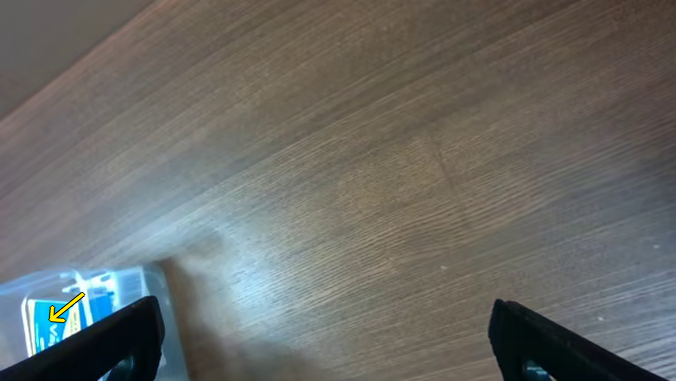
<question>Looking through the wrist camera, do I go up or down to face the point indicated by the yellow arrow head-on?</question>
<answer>down</answer>
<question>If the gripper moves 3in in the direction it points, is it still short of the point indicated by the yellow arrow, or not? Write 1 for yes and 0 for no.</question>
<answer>1</answer>
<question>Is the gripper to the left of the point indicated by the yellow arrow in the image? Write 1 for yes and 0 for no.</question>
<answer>0</answer>
